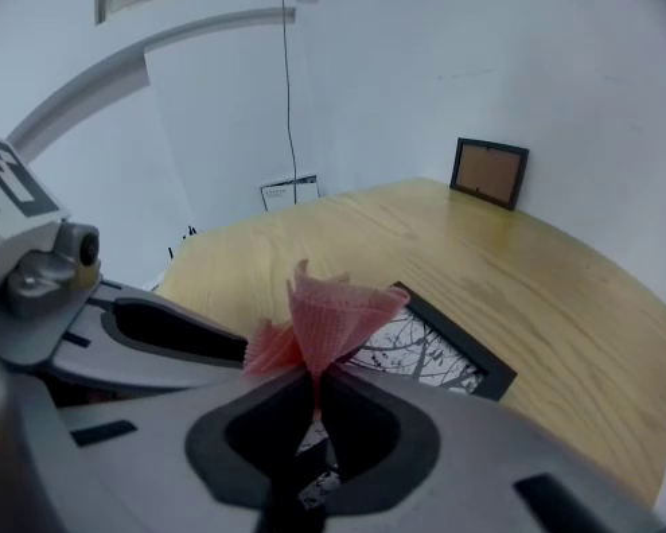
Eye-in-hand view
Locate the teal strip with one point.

Not visible.

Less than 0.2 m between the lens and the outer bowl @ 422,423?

Outer bowl not found.

